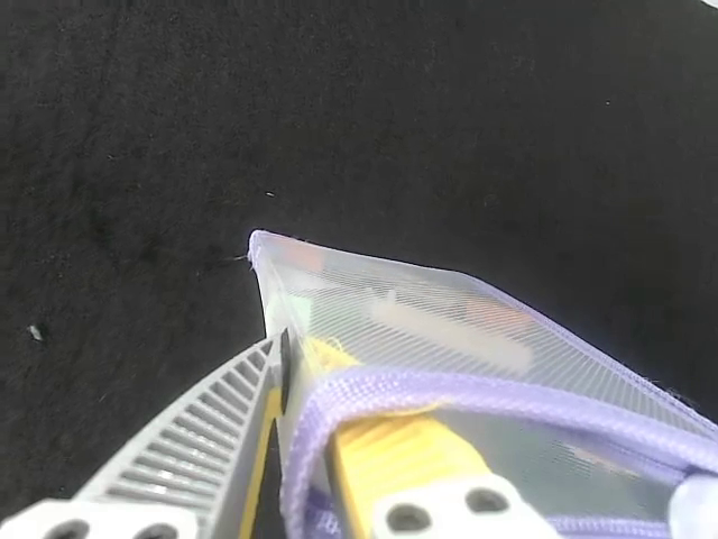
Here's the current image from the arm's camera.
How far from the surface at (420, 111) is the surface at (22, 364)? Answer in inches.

10.1 in

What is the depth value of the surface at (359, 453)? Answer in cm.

9.1 cm

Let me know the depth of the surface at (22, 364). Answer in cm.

25.5 cm

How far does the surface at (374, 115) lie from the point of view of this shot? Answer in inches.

11.9 in

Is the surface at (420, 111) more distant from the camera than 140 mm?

yes

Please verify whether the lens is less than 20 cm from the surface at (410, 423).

yes

